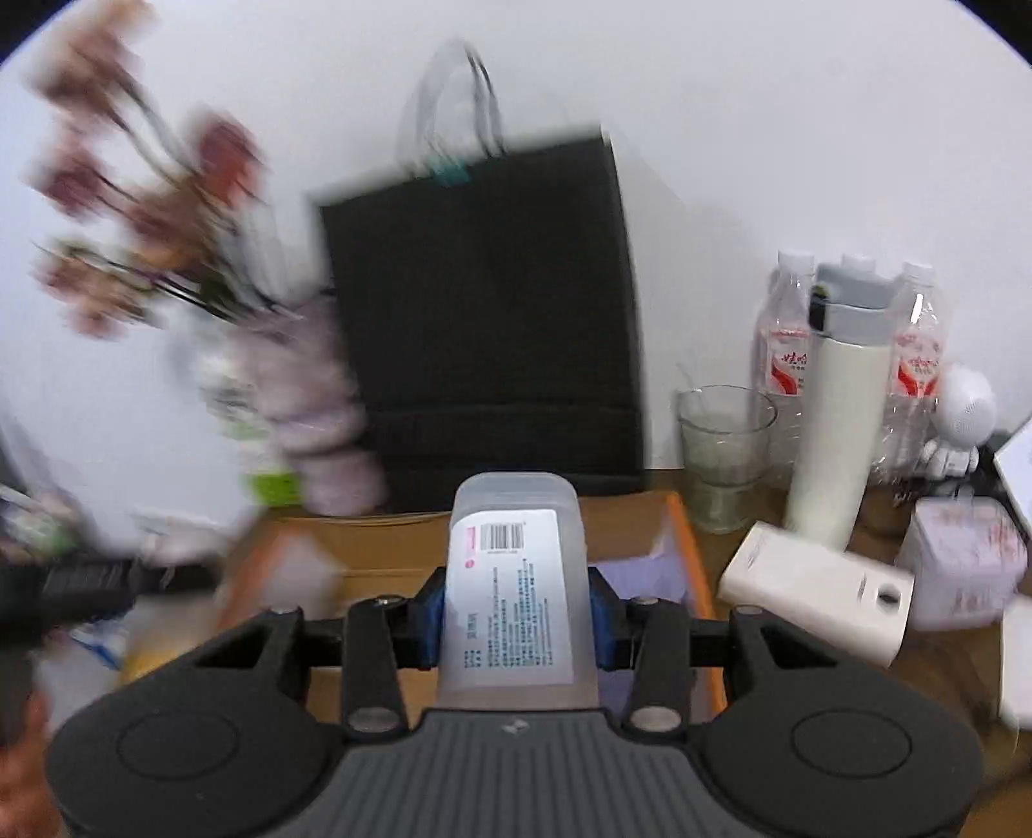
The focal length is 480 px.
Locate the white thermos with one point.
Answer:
(839, 400)
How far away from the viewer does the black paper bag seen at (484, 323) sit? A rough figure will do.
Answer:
36 cm
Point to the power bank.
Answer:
(816, 597)
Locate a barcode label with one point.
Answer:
(513, 581)
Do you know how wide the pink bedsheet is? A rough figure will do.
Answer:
There isn't a pink bedsheet in this view.
